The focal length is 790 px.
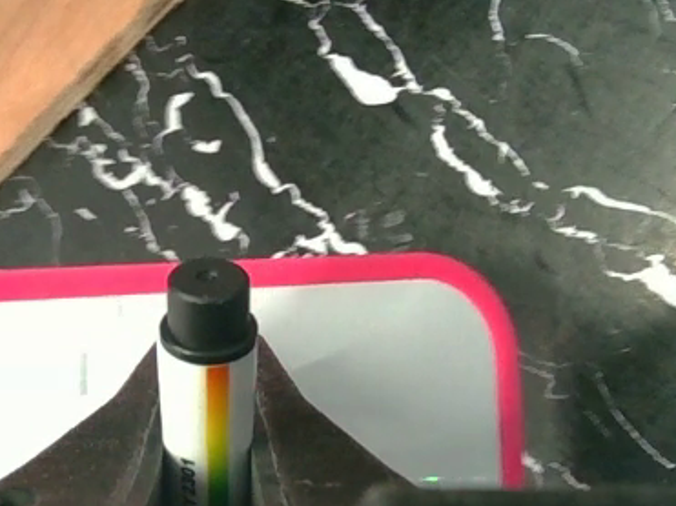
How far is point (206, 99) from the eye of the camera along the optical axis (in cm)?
27.1

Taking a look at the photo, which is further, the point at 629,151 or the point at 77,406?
the point at 629,151

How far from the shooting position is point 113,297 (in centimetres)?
14.3

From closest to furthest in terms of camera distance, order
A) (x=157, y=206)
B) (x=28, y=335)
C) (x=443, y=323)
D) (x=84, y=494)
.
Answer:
(x=84, y=494) → (x=28, y=335) → (x=443, y=323) → (x=157, y=206)

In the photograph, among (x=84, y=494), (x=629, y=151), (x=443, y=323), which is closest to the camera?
(x=84, y=494)

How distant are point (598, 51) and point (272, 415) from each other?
0.140 metres

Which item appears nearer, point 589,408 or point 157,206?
point 589,408

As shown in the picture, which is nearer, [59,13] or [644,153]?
[644,153]

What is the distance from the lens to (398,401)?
17.3 cm

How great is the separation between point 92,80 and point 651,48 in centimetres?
19.7

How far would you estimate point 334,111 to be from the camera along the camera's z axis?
9.58 inches

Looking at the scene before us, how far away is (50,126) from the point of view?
31.3 cm

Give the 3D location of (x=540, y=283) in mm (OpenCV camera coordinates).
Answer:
(50, 8, 210)

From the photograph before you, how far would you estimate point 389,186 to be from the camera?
0.764 ft

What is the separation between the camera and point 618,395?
0.200 metres

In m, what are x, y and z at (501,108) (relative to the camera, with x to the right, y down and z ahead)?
(0.042, -0.038, 0.215)

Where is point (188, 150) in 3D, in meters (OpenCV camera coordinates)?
(-0.053, -0.037, 0.276)

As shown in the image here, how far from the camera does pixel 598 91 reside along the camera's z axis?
202 millimetres

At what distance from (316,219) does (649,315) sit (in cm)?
9.7

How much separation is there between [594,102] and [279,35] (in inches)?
3.99

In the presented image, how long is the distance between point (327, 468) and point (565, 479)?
13.7 centimetres

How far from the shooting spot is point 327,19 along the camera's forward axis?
244 millimetres

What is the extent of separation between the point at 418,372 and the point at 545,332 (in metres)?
0.048
